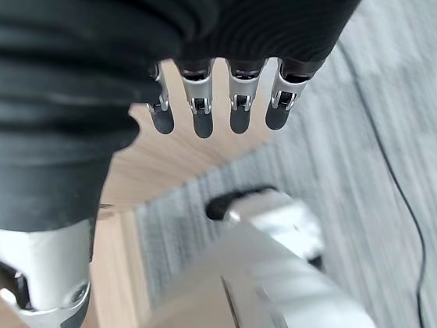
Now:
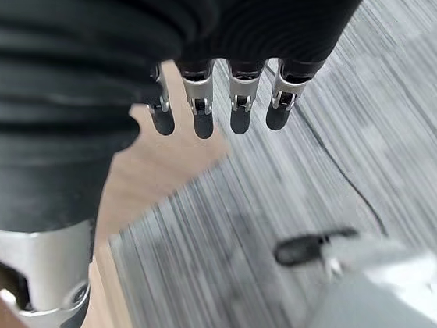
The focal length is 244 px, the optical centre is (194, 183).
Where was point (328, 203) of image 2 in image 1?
[364, 210]
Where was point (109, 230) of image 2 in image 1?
[135, 201]
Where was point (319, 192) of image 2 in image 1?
[357, 197]
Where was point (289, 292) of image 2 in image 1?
hidden
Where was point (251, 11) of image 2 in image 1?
on the gripper
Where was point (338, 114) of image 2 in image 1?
[397, 115]
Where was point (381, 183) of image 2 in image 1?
[426, 198]
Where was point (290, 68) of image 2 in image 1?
on the gripper
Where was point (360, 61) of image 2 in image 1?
[435, 57]
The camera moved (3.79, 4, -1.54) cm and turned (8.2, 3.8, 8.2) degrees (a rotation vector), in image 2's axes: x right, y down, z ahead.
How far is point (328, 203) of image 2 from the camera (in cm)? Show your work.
In image 1: (364, 210)
Lens distortion: small
With the camera's turn undone = (364, 210) rotated by (-8.2, -3.8, -8.2) degrees = (348, 221)
Parallax in x = 348 - 328 = 20 px
Pixels from centre = 348 - 194 = 154 px
Depth = (focal length × move right - pixels from centre × move ahead) / parallax = (244 × 3.79 - 154 × (-1.54)) / 20 = (924.76 - (-237.16)) / 20 = 1161.92 / 20 = 58.1 cm
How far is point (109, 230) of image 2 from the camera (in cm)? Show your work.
In image 1: (135, 201)
Lens distortion: small
With the camera's turn undone = (135, 201) rotated by (-8.2, -3.8, -8.2) degrees = (122, 247)
Parallax in y = 247 - 230 = 17 px
Pixels from centre = 247 - 183 = 64 px
Depth = (focal length × move down - pixels from centre × move ahead) / parallax = (244 × 4 - 64 × (-1.54)) / 17 = (976 - (-98.56)) / 17 = 1074.56 / 17 = 63.2 cm
